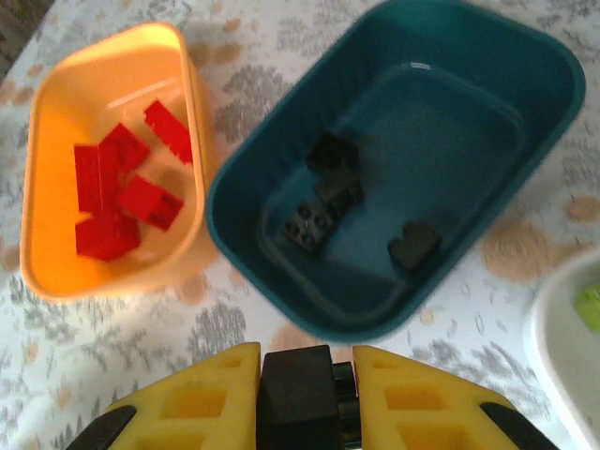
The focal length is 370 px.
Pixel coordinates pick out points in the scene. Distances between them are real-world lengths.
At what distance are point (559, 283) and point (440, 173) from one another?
12.4 cm

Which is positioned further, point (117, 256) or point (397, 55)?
point (117, 256)

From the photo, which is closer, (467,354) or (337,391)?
(337,391)

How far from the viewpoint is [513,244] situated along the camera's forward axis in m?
0.260

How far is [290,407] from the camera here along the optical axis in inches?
2.84

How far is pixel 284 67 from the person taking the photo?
363 millimetres

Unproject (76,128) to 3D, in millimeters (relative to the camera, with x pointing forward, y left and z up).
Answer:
(376, 235, 99)

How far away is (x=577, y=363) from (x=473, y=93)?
0.209 metres

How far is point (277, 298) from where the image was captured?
223mm

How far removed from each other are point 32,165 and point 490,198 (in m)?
0.378

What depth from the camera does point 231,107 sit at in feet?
1.196

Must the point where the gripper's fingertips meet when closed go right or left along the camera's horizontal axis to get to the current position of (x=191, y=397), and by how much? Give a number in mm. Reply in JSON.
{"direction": "left", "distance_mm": 23}

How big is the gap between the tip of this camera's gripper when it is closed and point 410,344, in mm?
186

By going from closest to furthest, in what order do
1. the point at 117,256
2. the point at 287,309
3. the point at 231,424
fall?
the point at 231,424
the point at 287,309
the point at 117,256

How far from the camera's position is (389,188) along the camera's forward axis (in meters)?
0.293

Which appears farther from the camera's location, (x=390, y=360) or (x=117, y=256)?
(x=117, y=256)

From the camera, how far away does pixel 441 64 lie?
303 millimetres

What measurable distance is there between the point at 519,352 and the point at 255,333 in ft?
0.612

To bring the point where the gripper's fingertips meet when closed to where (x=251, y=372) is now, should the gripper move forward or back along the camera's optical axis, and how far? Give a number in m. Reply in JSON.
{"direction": "back", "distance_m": 0.018}

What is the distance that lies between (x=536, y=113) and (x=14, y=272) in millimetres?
493

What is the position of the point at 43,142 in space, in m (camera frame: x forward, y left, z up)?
(0.334, 0.240, 0.076)

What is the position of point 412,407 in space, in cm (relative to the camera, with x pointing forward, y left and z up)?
(7.1, -2.1, -3.6)

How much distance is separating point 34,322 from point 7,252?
9.1 centimetres

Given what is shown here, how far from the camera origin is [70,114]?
0.370m

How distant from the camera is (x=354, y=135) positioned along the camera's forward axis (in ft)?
1.035

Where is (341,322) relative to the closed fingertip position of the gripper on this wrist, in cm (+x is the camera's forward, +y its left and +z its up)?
(17.3, -2.7, -3.5)

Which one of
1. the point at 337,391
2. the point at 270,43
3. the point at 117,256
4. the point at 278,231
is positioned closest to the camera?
the point at 337,391
